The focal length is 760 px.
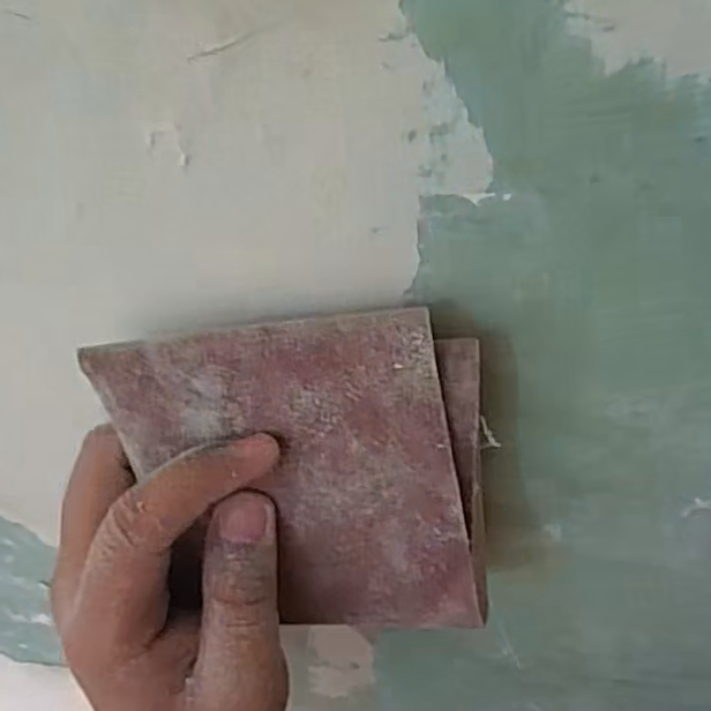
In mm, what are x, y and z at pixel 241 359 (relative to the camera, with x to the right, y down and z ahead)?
(-32, 1, 212)

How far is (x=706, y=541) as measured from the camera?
0.276m

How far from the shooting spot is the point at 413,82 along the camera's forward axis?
17.6 centimetres

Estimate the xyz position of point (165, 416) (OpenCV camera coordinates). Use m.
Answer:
(-0.056, 0.018, 0.223)

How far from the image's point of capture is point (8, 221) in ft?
0.721

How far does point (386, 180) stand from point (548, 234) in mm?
46

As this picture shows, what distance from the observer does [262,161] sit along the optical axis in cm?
19.4

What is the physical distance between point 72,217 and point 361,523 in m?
0.125

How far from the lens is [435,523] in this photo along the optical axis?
9.08 inches

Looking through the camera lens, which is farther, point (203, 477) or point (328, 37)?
point (203, 477)

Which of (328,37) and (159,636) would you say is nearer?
(328,37)

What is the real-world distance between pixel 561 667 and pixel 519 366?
18.3cm

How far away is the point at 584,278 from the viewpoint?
0.209 meters

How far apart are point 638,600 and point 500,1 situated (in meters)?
0.241

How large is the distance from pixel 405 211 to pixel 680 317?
0.084 meters

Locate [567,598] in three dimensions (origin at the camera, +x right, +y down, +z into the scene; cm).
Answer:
(8.6, 9.8, 30.6)

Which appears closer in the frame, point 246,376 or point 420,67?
point 420,67

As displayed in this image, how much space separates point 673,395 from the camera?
0.764ft

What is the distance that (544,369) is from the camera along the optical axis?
0.762 feet

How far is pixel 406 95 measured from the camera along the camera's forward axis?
0.584ft

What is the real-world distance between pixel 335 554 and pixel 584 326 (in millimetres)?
107
